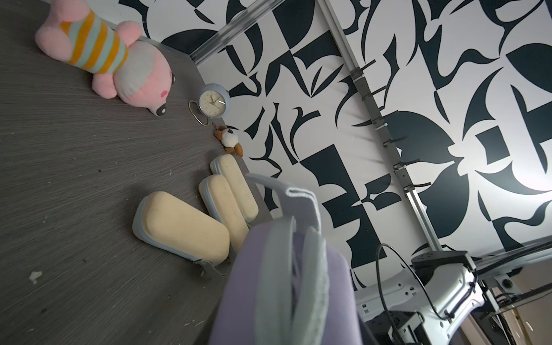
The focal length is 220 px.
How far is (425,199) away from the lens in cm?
70.7

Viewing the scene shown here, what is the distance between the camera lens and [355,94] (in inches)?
27.50

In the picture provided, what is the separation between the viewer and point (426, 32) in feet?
2.021

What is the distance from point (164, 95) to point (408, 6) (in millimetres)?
693

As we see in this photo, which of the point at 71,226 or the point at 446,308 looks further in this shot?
the point at 446,308

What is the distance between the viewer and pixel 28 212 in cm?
24.5

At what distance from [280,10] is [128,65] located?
1.733ft

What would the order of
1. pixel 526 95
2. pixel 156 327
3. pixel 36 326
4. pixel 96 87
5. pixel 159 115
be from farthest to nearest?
pixel 526 95, pixel 159 115, pixel 96 87, pixel 156 327, pixel 36 326

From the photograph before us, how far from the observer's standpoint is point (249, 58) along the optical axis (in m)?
0.757

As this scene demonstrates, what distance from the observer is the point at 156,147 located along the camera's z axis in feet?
1.455

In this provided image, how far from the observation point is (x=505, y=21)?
0.566 metres

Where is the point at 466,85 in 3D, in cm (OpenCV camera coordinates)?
(54.6, -23.3, 61.8)

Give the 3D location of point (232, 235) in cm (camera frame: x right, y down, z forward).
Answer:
(-9.1, 12.6, 48.3)

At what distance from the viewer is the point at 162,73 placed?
412 mm

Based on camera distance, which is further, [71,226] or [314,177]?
[314,177]

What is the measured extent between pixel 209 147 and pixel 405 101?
59.9 cm

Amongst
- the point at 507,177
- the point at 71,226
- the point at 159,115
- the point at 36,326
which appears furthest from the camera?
the point at 507,177

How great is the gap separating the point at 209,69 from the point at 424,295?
838 mm

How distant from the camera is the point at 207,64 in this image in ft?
2.614

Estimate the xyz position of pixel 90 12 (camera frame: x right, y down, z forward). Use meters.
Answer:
(-0.275, -0.221, 0.326)

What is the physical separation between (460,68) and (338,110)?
346mm

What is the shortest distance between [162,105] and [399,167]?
665mm

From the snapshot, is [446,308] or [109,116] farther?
[109,116]
